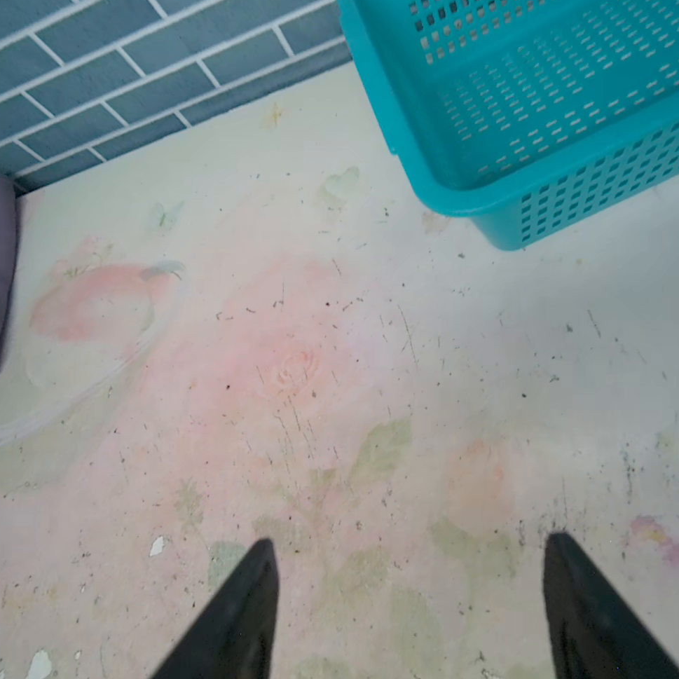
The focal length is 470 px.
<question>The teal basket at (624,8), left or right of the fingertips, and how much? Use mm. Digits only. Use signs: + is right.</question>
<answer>189</answer>
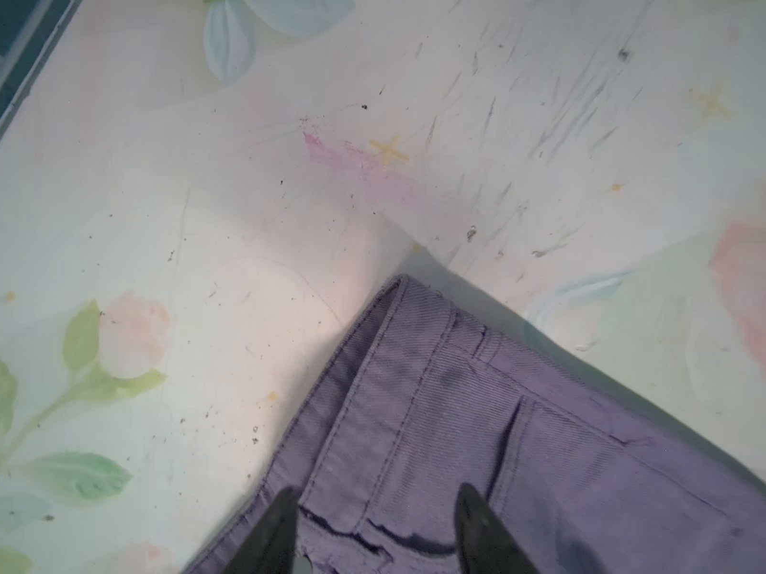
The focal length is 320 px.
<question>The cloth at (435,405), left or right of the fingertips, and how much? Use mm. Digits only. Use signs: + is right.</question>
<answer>32</answer>
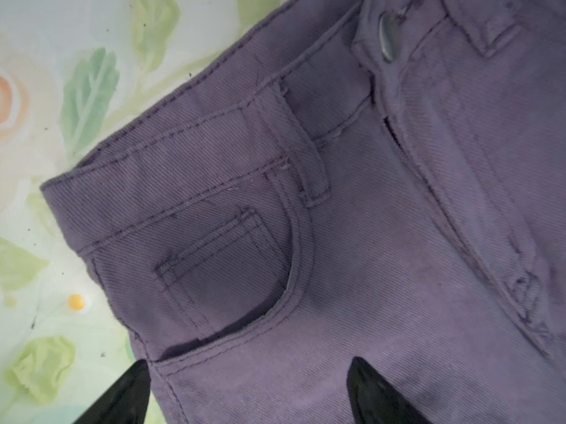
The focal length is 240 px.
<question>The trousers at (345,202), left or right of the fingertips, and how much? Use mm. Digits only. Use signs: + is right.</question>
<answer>45</answer>
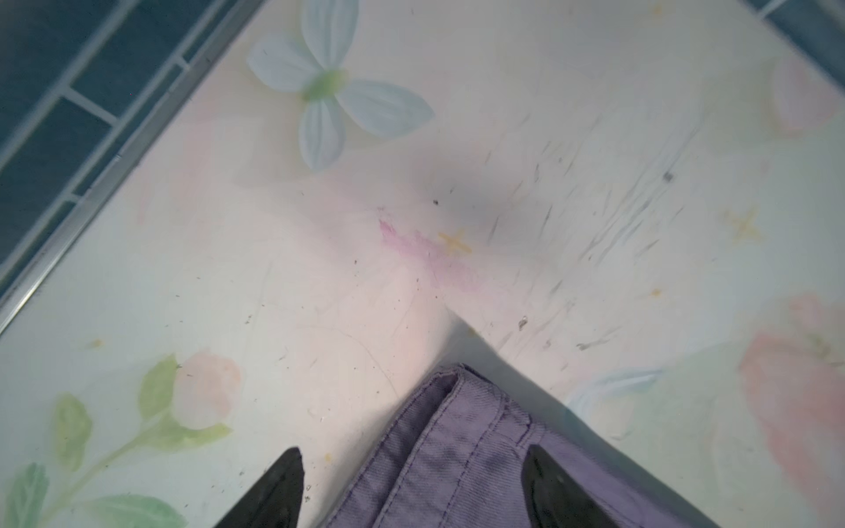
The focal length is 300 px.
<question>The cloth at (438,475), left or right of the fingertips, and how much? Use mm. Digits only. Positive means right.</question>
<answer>13</answer>
